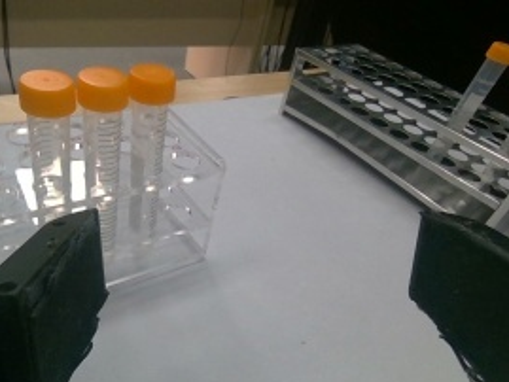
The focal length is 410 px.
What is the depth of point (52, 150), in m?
0.171
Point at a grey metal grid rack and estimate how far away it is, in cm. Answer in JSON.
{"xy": [390, 97], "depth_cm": 35.7}
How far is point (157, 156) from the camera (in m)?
0.203
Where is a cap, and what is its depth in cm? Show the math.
Location: (46, 99)
Edge pixels: (19, 93), (74, 93)
Apparent span = 74 - 19 = 55 px
Real span ≈ 2.0 cm
Distance = focal length * real span / apparent span = 410 * 2.0 / 55 = 14.9 cm
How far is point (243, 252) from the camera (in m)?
0.283
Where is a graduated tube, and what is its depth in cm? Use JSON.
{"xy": [103, 95], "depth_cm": 16.4}
